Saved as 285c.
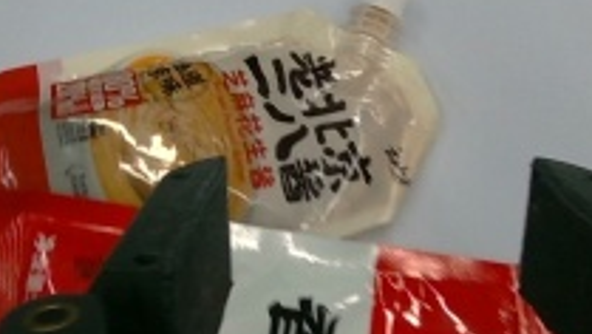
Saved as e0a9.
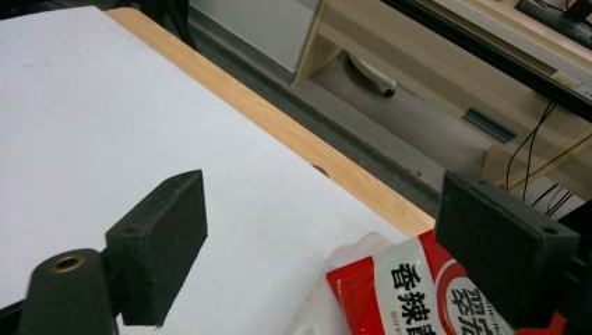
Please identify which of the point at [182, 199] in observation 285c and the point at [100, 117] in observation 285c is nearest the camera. the point at [182, 199] in observation 285c
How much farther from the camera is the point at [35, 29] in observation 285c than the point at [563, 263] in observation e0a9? 18.0 cm
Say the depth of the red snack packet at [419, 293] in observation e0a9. ~28.2 cm
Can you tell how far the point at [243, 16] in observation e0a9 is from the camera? ~157.7 cm
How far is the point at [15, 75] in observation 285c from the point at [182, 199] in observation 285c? ~16.4 cm
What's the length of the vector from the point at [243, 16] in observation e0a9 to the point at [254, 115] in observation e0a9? ~125.9 cm
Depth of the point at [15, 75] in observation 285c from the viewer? ~22.2 cm
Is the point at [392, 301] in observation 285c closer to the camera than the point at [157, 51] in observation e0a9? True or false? true
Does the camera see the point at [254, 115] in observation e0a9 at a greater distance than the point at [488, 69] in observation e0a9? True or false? false
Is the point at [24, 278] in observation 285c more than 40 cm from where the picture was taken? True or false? false
